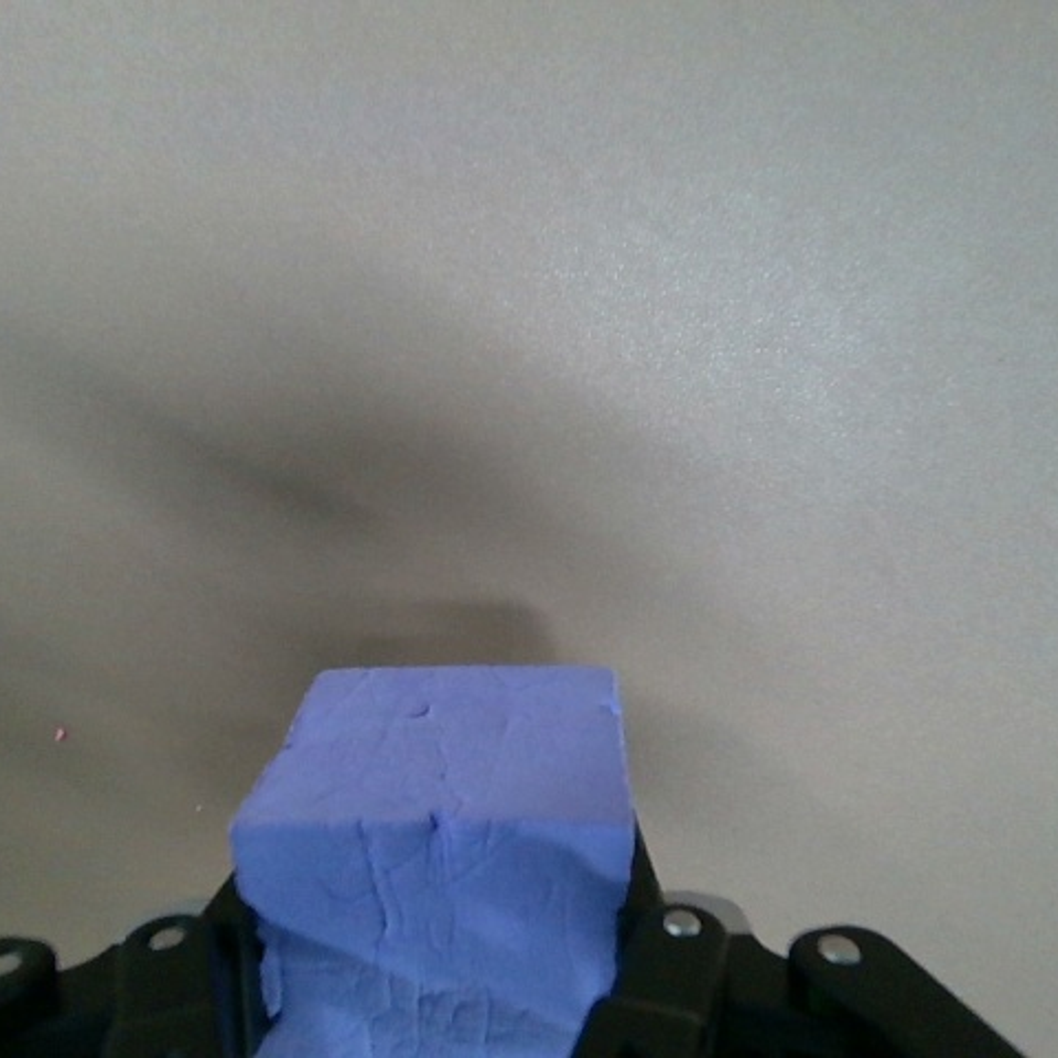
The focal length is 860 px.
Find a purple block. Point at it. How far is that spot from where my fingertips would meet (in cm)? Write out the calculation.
Where the fingertips would meet: pixel (453, 843), depth ≈ 16.4 cm
Purple block: pixel (433, 836), depth ≈ 13.4 cm
Forward = object depth - fingertip depth = 13.4 - 16.4 = -3.0 cm
Right of the fingertips ≈ -0.1 cm
Down from the fingertips ≈ -1.2 cm
Distance = √(forward² + right² + down²) = √((-3.0)² + (-0.1)² + (-1.2)²) = 3.2 cm
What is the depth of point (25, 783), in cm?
23.6
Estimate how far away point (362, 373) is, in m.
0.209
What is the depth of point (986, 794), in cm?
22.2
